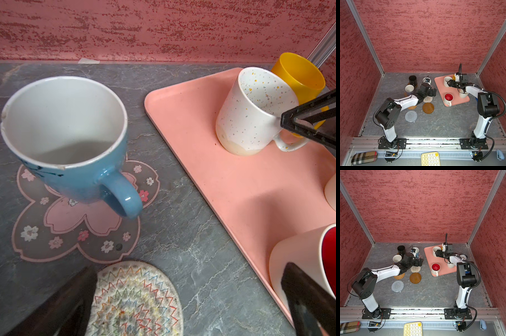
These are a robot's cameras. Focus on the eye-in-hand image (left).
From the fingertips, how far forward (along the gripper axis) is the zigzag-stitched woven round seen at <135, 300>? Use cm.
4.8
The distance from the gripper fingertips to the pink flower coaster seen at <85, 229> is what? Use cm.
15.4
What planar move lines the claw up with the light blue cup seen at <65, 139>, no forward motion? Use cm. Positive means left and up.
12.0, 2.6
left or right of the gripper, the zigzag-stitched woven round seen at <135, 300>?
left
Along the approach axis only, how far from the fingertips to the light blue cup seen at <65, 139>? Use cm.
11.8
